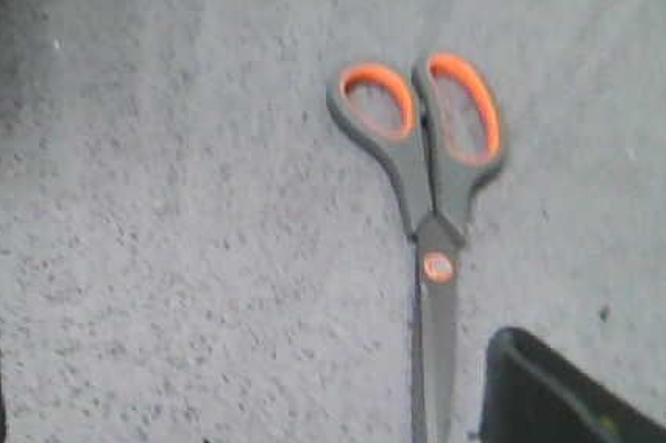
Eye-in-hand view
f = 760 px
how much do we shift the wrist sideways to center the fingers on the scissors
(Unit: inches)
About 3.0 inches right, I think.
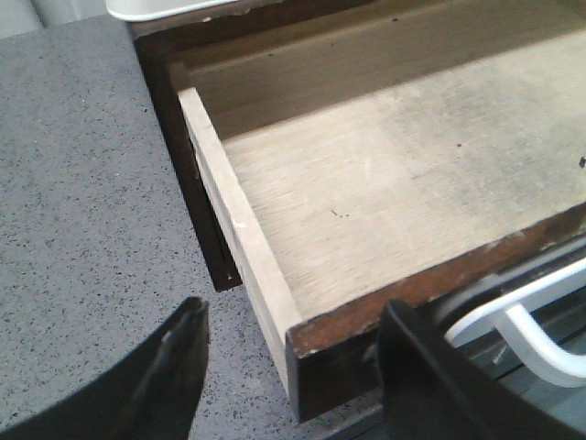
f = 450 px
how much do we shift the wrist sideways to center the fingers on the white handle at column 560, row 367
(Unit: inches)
About 3.4 inches right, I think.
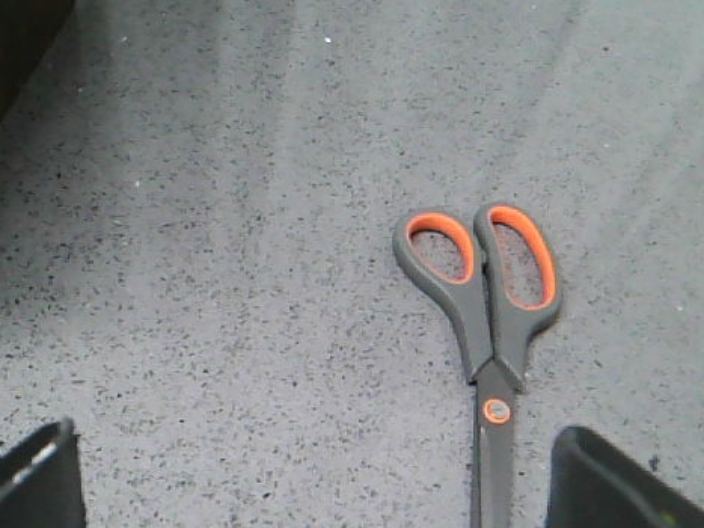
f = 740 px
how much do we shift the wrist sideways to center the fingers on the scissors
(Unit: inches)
About 2.9 inches right, I think.
